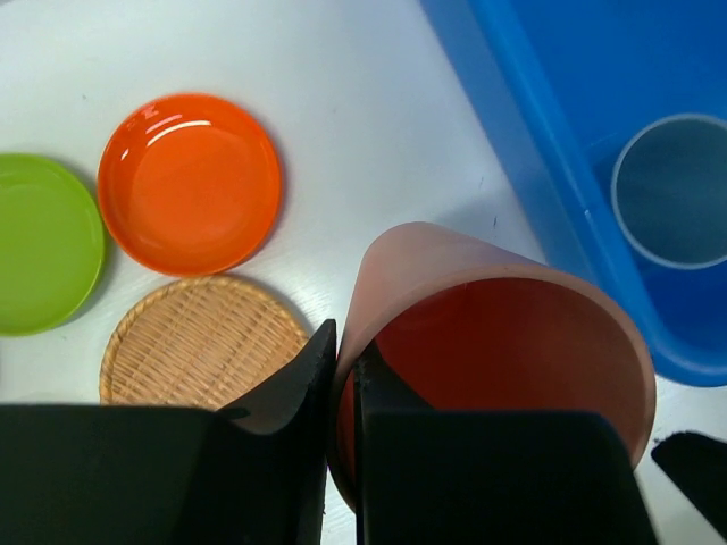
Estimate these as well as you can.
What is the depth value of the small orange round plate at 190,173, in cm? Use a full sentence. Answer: The small orange round plate at 190,173 appears at a camera distance of 37.2 centimetres.
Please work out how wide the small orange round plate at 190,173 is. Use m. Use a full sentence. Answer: The true width of the small orange round plate at 190,173 is 0.151 metres.
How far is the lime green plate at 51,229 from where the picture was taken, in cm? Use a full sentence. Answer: The depth of the lime green plate at 51,229 is 37.0 centimetres.
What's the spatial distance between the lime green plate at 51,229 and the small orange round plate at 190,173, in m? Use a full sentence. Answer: The distance of the lime green plate at 51,229 from the small orange round plate at 190,173 is about 0.126 metres.
